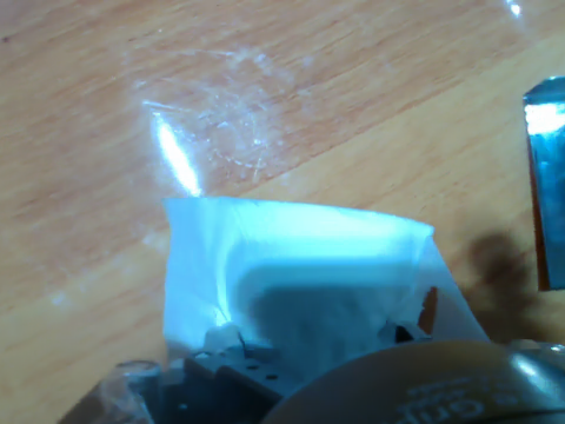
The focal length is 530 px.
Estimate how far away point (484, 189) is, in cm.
26.3
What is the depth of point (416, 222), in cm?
26.3
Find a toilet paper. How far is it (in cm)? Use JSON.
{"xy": [303, 277], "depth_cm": 25.2}
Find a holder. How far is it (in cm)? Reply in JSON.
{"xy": [554, 177], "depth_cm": 26.0}
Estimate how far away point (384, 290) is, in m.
0.252
